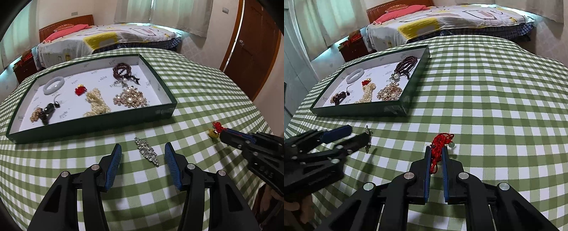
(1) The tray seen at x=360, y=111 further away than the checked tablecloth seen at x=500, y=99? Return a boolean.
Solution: True
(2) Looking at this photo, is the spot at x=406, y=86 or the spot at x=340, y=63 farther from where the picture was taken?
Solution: The spot at x=340, y=63.
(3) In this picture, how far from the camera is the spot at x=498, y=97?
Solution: About 0.185m.
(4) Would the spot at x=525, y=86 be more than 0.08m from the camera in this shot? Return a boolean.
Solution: True
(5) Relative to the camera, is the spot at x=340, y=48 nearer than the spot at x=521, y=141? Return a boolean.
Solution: False
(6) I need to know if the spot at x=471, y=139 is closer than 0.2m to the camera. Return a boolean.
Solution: True
